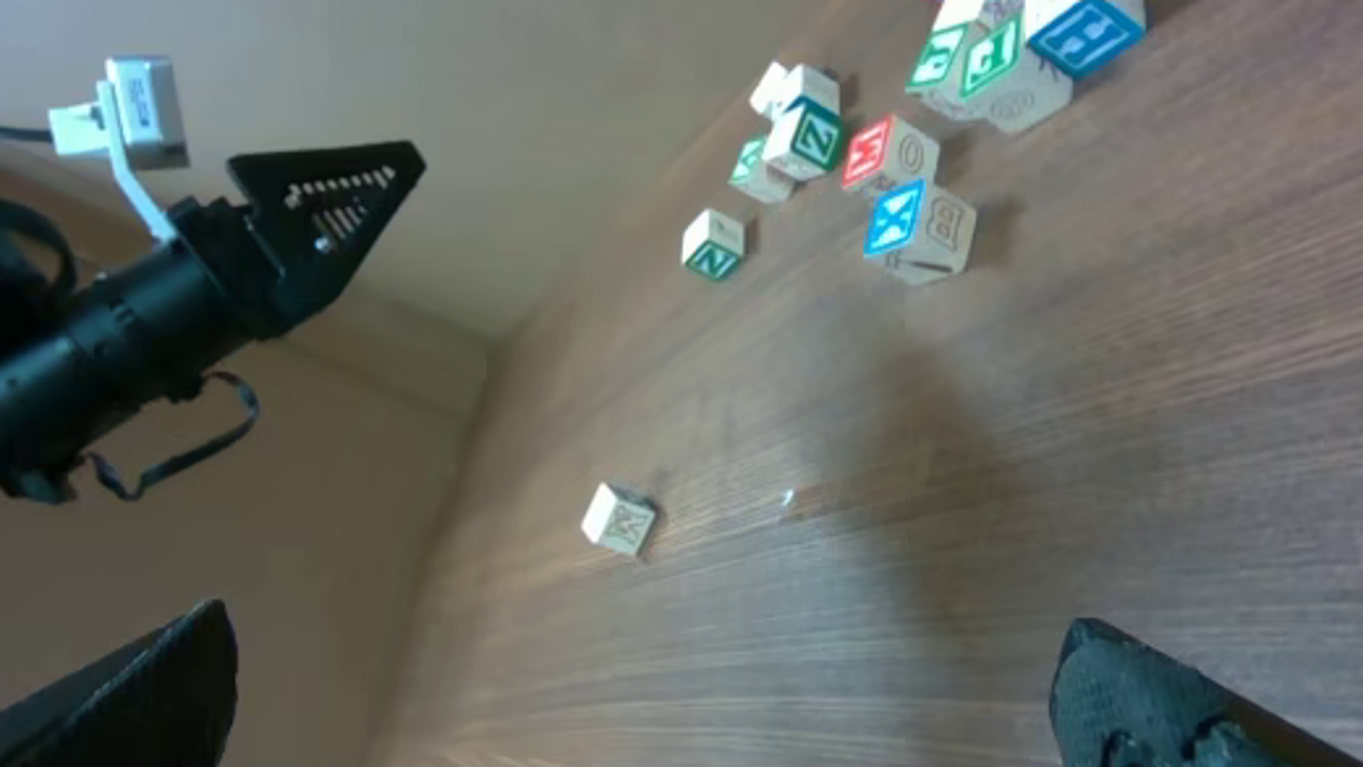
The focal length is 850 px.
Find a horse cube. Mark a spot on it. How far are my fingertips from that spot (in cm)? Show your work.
Where the fingertips would meet: at (643, 658), depth ~ 9.5 cm
Horse cube: at (896, 153), depth ~ 38.5 cm
Ahead = object depth - fingertip depth = 38.5 - 9.5 = 29.0 cm
Right of the fingertips ~ 11.4 cm
Down from the fingertips ~ -12.3 cm
Total distance = sqrt(ahead**2 + right**2 + down**2) = sqrt(29.0**2 + 11.4**2 + (-12.3)**2) = 33.5 cm
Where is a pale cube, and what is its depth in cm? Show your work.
Pixel: (621, 514)
Opposite edges: (588, 506), (648, 533)
Span in pixels = sqrt((648 - 588)**2 + (533 - 506)**2) = 66 px
Real span ~ 3.9 cm
Depth = focal length * real span / span in pixels = 850 * 3.9 / 66 = 50.2 cm
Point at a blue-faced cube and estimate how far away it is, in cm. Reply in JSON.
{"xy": [1086, 11], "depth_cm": 30.6}
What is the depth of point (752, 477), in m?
0.43
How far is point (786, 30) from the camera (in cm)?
62.6
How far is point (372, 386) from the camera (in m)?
1.07
